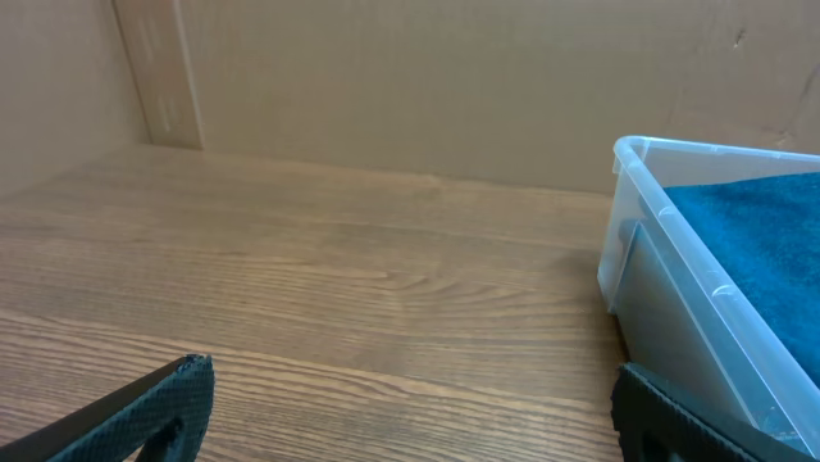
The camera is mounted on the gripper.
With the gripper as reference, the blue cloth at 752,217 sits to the right.
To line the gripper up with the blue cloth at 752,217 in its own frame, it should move 9.3 in to the right and 1.7 in down.
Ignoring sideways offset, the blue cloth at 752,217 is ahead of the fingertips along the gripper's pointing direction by 7.5 in.
